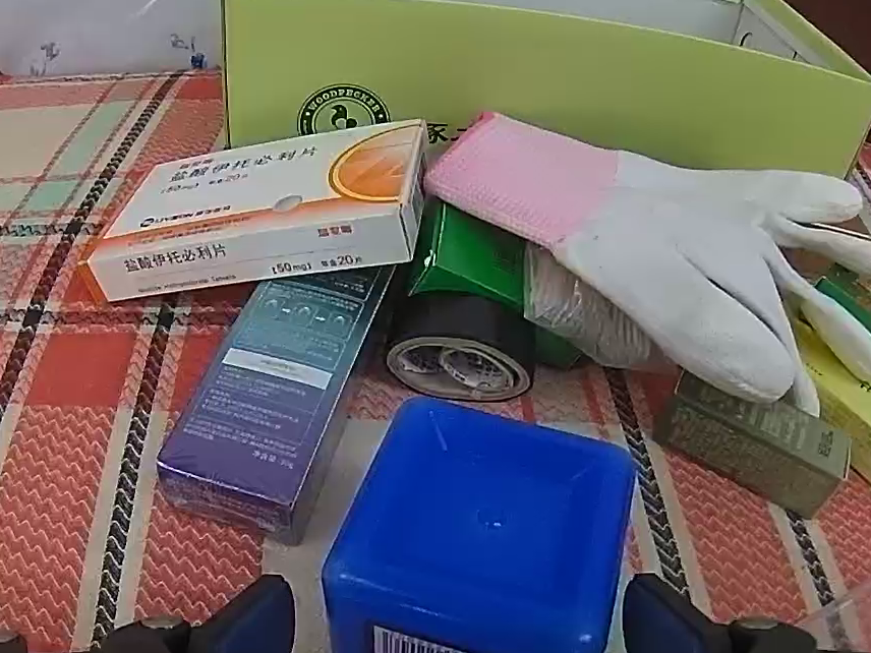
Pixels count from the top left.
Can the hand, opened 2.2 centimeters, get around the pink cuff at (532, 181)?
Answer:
No
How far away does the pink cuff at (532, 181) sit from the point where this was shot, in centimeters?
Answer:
23.6 centimeters
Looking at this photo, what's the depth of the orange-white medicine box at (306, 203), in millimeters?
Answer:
224 millimeters
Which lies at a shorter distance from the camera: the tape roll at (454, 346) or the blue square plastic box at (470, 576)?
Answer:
The blue square plastic box
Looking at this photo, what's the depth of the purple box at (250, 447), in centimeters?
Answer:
19.1 centimeters
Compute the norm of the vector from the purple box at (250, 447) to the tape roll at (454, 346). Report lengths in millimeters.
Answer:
67 millimeters
